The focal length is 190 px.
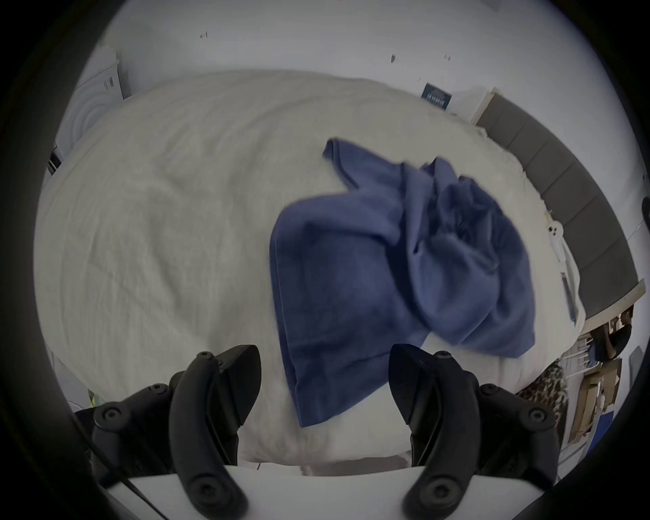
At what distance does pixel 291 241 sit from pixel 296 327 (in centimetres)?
7.1

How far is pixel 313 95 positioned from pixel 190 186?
1.195 ft

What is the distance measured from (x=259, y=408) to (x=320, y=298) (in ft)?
0.33

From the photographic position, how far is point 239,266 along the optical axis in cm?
14.7

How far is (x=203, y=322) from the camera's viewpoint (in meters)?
0.12

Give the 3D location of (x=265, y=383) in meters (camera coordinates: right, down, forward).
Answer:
(-0.044, 0.091, 0.119)

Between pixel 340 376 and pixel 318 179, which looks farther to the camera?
pixel 318 179

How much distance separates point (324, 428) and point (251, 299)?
12.0 cm

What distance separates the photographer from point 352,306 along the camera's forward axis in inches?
5.96

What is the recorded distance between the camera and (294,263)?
15.7cm

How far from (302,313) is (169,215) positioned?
0.17 meters

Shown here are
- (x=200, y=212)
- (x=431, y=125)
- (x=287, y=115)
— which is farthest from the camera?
(x=431, y=125)

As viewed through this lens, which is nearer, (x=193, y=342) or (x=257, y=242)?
(x=193, y=342)

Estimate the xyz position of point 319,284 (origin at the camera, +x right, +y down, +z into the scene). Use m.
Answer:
(-0.005, 0.019, 0.154)

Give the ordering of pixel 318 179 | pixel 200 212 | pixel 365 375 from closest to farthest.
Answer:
pixel 365 375
pixel 200 212
pixel 318 179

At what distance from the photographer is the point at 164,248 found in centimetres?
13.7

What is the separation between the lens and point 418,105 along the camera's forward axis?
51.7cm

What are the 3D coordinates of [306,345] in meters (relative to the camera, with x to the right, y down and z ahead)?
(-0.014, 0.063, 0.133)

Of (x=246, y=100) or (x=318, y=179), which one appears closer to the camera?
(x=318, y=179)

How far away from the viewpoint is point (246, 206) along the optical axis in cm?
17.0

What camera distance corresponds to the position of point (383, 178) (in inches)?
8.34

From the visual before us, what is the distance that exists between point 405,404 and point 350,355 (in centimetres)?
6.9

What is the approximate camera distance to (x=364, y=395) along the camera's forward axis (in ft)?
0.41
